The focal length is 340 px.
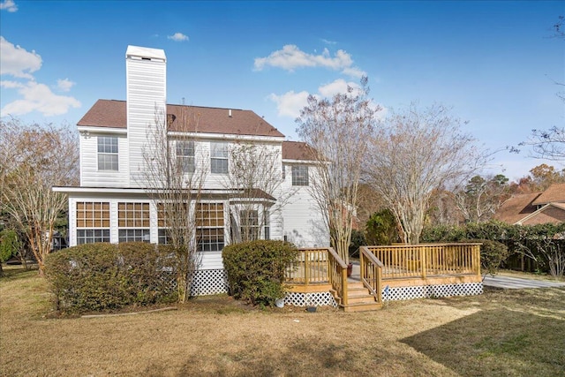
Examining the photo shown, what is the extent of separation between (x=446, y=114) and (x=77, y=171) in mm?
21628

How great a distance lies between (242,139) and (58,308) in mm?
7626

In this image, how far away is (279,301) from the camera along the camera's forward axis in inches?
350

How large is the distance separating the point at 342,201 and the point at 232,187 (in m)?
4.45

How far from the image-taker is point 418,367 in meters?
4.91

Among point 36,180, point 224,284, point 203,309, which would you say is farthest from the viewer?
point 36,180

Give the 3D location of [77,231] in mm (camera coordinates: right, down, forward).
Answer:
(-6000, 1265, 10047)

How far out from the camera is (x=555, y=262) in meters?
13.9

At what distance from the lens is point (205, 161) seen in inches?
489

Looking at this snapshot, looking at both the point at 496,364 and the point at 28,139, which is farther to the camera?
the point at 28,139

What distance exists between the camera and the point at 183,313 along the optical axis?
27.5 feet

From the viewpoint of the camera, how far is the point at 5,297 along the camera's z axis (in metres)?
10.9

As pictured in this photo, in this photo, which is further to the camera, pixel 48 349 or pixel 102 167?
pixel 102 167

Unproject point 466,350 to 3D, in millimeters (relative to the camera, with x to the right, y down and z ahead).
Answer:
(2996, 2644, 5594)

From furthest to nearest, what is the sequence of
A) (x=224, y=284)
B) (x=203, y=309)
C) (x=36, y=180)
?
(x=36, y=180) > (x=224, y=284) > (x=203, y=309)

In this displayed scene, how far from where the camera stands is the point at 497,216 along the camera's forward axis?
31.0m

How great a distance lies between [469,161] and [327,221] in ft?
20.7

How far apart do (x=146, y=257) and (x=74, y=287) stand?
1760 millimetres

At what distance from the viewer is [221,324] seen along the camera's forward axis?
7305 mm

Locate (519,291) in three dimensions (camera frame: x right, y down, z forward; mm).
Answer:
(7393, 3221, 10719)

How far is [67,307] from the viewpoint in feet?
27.7

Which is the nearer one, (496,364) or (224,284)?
(496,364)

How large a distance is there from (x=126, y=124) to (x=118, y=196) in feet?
9.75
